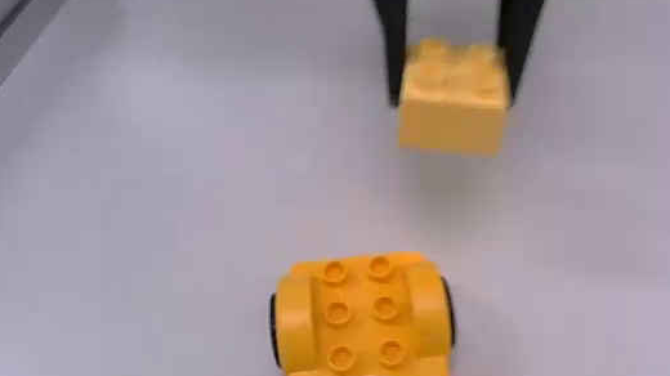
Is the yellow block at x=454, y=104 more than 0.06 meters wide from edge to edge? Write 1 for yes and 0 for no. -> 0
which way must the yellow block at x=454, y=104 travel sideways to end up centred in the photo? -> left
